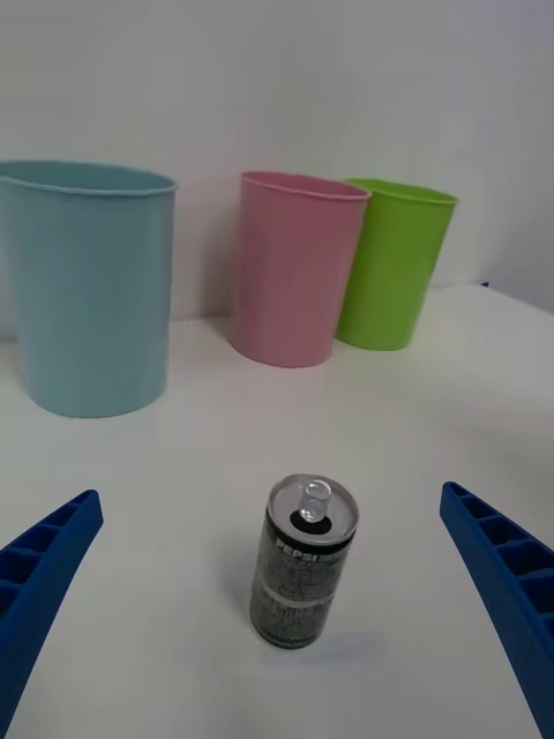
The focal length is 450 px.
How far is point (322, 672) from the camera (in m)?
0.273
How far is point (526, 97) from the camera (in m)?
0.816
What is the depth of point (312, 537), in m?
0.241
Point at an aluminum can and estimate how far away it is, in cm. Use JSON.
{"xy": [302, 559], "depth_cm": 24.1}
